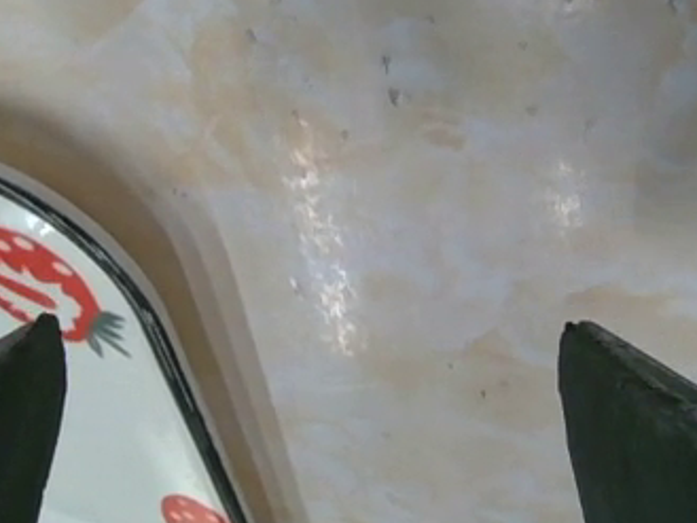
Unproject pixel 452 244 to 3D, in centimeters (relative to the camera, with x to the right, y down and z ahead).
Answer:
(2.1, -0.4, 18.6)

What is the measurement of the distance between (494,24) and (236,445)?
17.9 cm

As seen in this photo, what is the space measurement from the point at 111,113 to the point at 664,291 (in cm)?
11.9

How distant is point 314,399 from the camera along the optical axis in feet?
0.815

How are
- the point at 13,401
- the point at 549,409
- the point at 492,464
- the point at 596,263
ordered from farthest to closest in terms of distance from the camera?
the point at 492,464, the point at 549,409, the point at 596,263, the point at 13,401

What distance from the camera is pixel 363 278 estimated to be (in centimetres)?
20.5

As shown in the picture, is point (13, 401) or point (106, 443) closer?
point (13, 401)

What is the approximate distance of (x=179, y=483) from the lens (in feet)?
1.045

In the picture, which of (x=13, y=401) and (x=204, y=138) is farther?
(x=204, y=138)

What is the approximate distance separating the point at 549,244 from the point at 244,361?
0.335ft

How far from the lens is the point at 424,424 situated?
9.37 inches

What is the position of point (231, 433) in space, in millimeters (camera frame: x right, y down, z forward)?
(-35, 52, 281)

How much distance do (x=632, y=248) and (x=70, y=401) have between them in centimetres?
20.3

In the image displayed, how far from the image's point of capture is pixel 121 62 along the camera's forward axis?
18.3 centimetres

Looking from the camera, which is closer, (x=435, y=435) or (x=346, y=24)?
(x=346, y=24)

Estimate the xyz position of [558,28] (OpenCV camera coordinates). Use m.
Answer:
(0.033, -0.037, 0.142)

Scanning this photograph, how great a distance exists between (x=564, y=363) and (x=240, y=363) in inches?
4.77

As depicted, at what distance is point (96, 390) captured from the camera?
29.0 centimetres

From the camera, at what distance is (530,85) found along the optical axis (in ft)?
0.497

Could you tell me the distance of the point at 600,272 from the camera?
17.7 cm

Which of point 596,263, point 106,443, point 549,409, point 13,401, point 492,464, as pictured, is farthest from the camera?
point 106,443

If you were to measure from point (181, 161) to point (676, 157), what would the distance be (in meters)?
0.103

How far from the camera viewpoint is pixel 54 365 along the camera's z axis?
142 mm
